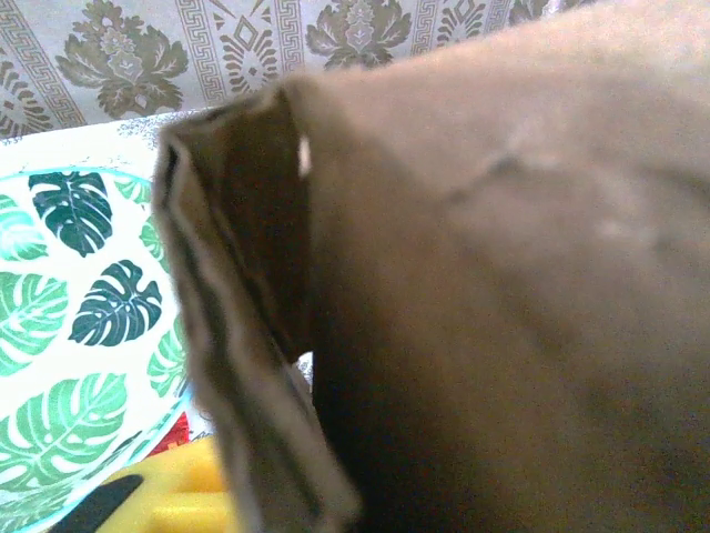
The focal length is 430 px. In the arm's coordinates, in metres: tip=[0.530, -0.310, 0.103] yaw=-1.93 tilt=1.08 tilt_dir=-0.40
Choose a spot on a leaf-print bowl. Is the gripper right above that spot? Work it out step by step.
Leaf-print bowl: at (92, 360)
Spot straight below the gripper: (357, 476)
Gap right in the picture ≈ -0.102 m
Gap up in the picture ≈ 0.042 m
Picture right, in the arm's axes = (cos(yaw), sin(yaw)) = (cos(-1.93), sin(-1.93)) = (-0.352, -0.936)
Picture up, in the arm's axes = (-sin(yaw), cos(yaw)) = (0.936, -0.352)
Move = gap right × picture right + gap up × picture up = -0.102 × (-0.352, -0.936) + 0.042 × (0.936, -0.352) = (0.075, 0.081) m
Target = tip + move = (0.530, -0.310) + (0.075, 0.081) = (0.605, -0.229) m
Length of the move = √(0.075² + 0.081²) = 0.110 m
Lined up (within 0.02 m)? 0.110 ≥ 0.02, so no
